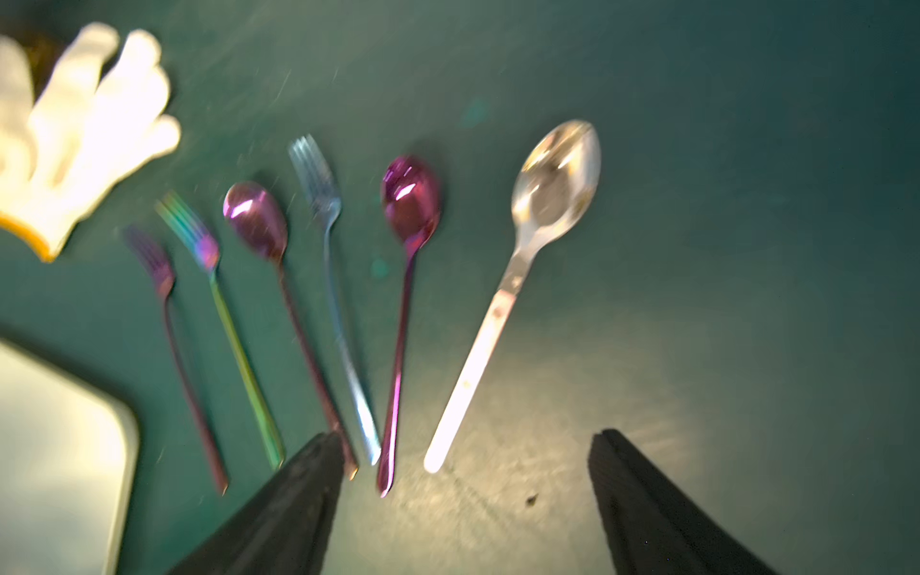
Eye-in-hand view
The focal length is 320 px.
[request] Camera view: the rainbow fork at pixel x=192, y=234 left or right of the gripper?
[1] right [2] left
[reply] [2] left
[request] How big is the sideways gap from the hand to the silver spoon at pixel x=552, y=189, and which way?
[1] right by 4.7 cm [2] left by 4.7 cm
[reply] [1] right by 4.7 cm
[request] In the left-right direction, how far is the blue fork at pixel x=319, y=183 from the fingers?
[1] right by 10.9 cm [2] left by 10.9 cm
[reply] [2] left by 10.9 cm
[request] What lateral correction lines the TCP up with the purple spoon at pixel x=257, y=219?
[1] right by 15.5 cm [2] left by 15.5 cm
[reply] [2] left by 15.5 cm
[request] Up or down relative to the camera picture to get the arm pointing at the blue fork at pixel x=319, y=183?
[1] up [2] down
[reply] [1] up
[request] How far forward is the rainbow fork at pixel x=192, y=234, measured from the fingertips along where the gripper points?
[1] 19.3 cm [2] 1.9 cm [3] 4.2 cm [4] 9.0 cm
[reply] [1] 19.3 cm
